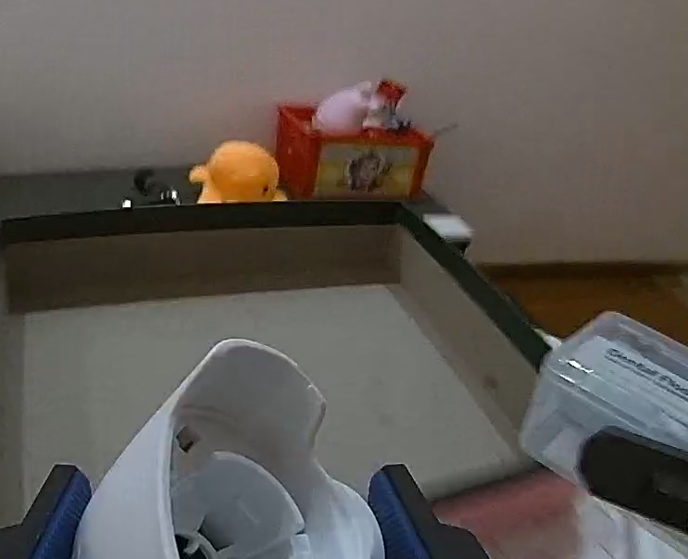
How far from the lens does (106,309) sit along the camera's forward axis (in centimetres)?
32.3

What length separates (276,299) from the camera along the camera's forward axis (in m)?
0.37

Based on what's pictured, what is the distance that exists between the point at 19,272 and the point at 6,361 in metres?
0.08

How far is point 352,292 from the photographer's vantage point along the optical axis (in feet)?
1.30

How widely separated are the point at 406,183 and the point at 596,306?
1.14m

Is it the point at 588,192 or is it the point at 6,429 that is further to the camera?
the point at 588,192

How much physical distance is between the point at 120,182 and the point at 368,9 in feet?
2.39

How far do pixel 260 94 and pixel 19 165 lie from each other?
0.59 meters

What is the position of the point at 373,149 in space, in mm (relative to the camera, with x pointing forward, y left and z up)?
(1273, -73, 293)

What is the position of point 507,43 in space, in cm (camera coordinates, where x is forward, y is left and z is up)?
(151.7, -49.9, 67.8)

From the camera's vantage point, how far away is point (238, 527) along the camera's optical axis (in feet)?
0.35

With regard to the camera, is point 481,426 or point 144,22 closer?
point 481,426

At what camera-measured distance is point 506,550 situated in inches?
9.56

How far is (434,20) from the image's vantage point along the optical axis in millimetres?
1390

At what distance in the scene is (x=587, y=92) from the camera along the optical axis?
173.7 centimetres

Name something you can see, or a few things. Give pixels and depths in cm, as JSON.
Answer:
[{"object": "smooth white plastic shell", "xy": [230, 535], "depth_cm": 10.5}, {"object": "matt cardboard tray", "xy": [202, 313], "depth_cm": 34.2}]

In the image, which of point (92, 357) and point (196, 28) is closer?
point (92, 357)

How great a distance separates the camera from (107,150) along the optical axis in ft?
4.00
